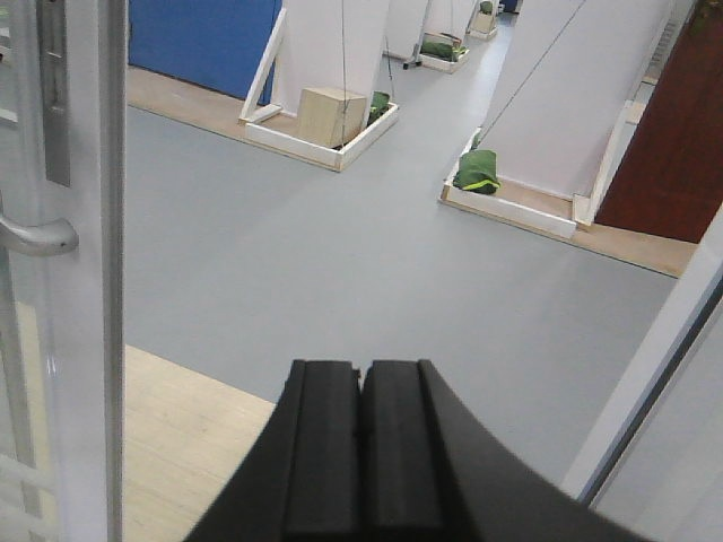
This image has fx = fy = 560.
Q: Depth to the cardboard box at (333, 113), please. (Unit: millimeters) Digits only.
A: 2676
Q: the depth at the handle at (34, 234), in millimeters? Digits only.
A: 478
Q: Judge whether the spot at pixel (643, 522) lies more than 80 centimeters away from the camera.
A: no
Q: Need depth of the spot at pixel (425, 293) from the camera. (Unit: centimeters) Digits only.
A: 192.0
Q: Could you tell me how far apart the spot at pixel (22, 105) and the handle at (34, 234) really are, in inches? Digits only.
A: 4.3
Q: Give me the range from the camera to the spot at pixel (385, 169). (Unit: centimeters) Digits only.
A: 282.9
